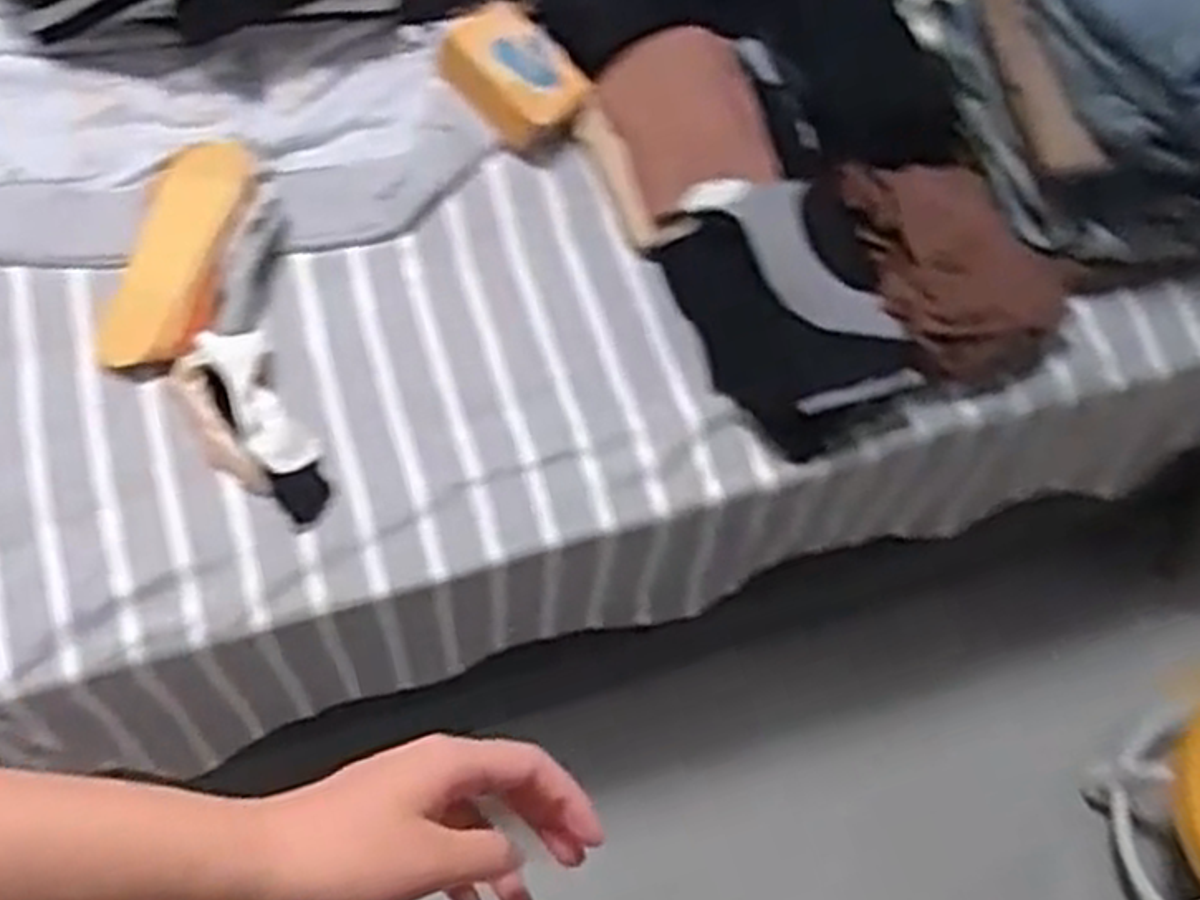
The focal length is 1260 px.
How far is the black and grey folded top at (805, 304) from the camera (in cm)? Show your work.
Edges: (706, 184), (844, 445)
Real span ≈ 22.9 cm
Span in pixels = √((844 - 706)² + (445 - 184)²) = 295 px
Depth = focal length · real span / span in pixels = 1260 · 22.9 / 295 = 97.8 cm
